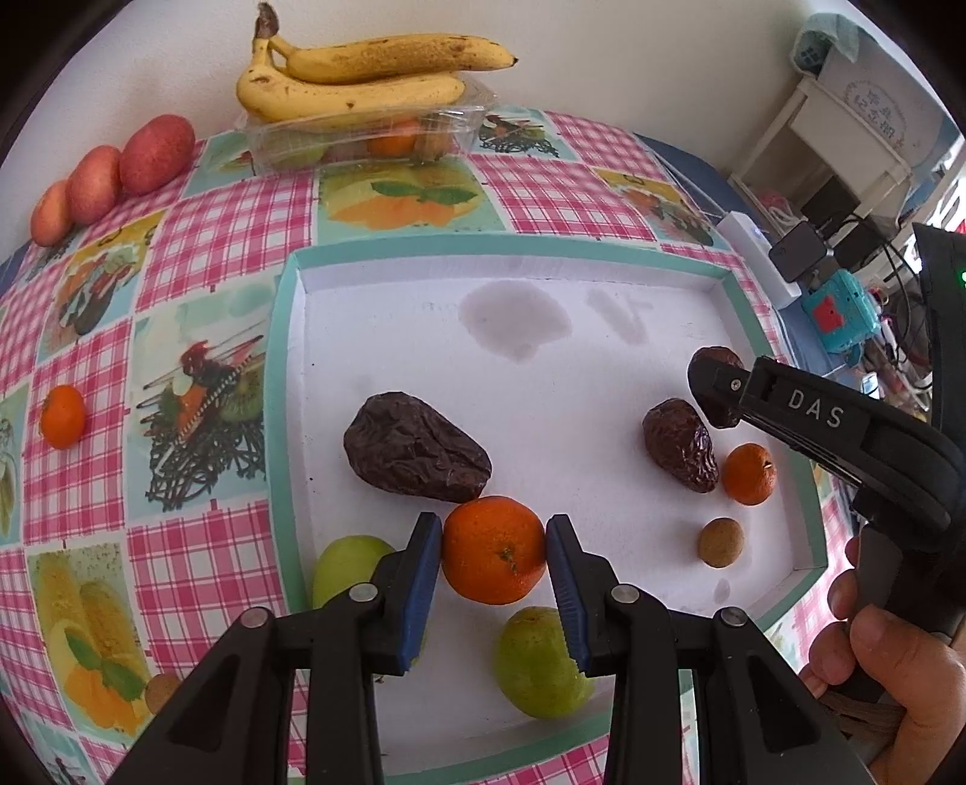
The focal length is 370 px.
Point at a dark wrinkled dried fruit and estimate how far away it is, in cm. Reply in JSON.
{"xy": [400, 445], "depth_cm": 11.8}
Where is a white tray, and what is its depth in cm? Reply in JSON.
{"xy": [367, 314], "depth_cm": 16.4}
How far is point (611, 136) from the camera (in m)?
0.315
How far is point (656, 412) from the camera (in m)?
0.160
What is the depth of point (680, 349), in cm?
20.5
